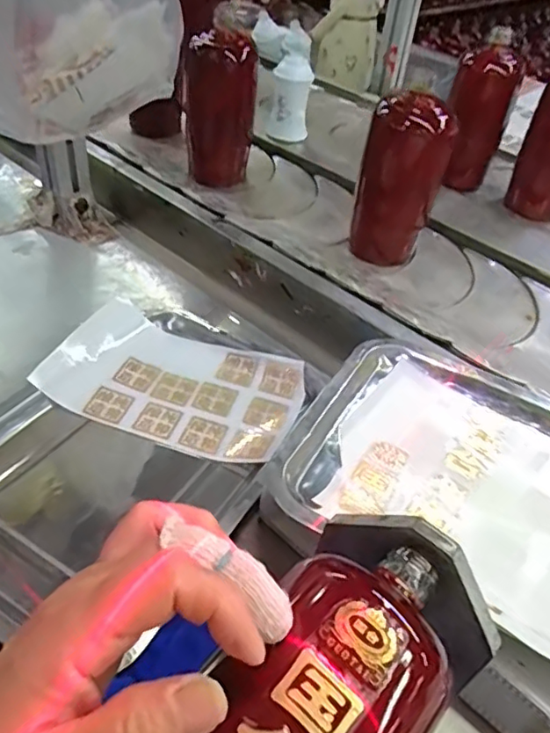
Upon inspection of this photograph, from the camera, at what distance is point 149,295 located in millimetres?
584

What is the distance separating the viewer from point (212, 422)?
464 millimetres

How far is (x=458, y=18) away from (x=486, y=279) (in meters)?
1.32

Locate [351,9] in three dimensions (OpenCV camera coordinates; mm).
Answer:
(136, -630, 996)

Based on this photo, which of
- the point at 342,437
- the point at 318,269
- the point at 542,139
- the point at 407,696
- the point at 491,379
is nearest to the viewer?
the point at 407,696

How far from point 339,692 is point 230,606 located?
0.167 ft

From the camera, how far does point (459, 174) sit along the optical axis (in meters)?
0.77

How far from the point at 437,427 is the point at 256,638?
10.62 inches

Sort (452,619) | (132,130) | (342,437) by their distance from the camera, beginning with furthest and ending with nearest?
(132,130)
(342,437)
(452,619)

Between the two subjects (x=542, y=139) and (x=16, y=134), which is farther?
(x=542, y=139)

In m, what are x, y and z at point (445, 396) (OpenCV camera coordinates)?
(0.135, 0.024, 0.445)

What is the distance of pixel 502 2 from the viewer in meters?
1.69

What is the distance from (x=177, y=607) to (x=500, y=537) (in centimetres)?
24.8

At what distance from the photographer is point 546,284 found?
62.1cm

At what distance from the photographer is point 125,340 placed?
0.48 meters

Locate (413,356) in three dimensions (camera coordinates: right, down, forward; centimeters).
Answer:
(11.4, -0.8, 46.4)

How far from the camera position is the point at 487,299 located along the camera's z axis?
1.958 ft

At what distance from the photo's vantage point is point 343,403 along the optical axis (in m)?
0.42

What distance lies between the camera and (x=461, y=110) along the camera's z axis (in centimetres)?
72.6

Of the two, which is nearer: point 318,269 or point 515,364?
point 515,364

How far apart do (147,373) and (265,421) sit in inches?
4.50

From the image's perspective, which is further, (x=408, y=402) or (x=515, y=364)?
(x=515, y=364)

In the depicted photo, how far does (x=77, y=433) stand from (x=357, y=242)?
36.3cm
